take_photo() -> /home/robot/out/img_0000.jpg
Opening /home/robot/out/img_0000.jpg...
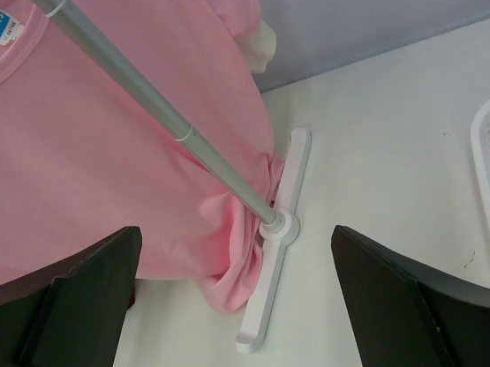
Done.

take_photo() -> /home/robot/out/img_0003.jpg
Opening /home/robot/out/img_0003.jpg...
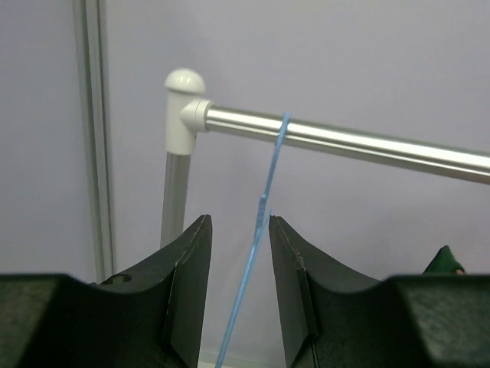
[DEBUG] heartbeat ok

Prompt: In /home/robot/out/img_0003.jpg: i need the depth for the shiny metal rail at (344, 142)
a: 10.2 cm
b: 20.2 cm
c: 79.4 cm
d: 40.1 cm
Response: b

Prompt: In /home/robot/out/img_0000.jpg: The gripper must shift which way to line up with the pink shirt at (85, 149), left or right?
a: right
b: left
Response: b

